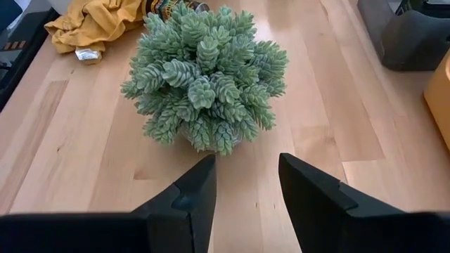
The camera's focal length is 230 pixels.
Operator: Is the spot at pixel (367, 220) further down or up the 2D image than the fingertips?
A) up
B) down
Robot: B)
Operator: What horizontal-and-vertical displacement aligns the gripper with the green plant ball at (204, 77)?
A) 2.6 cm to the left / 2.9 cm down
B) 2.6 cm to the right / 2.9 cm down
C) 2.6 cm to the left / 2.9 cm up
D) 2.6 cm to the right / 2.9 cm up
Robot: C)
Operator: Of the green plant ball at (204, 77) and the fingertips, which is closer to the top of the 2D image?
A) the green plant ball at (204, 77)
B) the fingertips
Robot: A)
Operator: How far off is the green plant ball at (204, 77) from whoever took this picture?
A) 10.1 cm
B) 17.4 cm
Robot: B)
